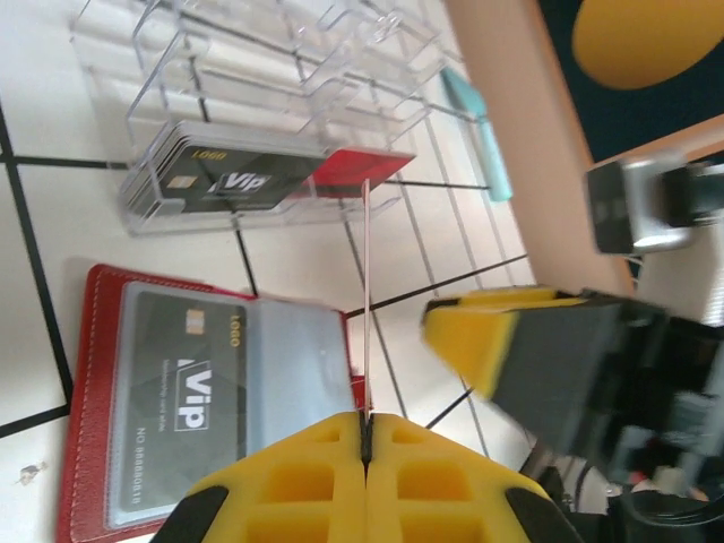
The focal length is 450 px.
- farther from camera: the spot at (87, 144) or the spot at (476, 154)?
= spot at (476, 154)
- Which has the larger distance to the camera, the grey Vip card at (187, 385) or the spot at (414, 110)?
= spot at (414, 110)
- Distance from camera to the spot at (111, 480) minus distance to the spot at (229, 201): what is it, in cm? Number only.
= -7.2
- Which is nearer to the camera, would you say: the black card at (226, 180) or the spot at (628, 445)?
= spot at (628, 445)
